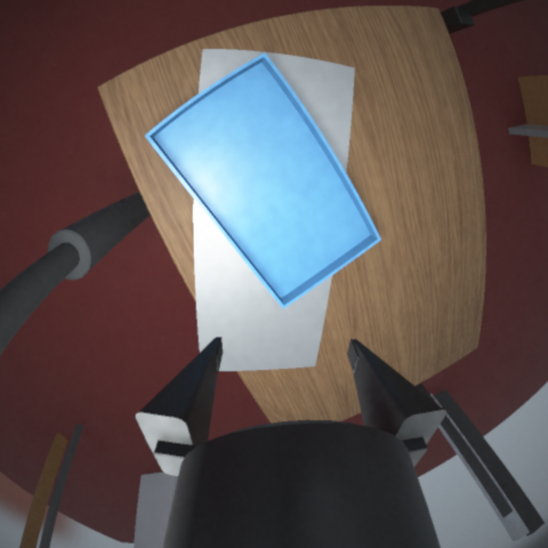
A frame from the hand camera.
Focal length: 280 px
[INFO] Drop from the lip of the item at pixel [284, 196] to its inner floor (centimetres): 2.6 centimeters
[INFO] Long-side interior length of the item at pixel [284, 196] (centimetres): 33.9 centimeters
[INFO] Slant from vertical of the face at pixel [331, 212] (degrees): 90°
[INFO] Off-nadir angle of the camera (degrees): 25°
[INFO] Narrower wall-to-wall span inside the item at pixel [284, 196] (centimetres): 19.5 centimeters
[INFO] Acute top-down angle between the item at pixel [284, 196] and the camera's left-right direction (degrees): 56°
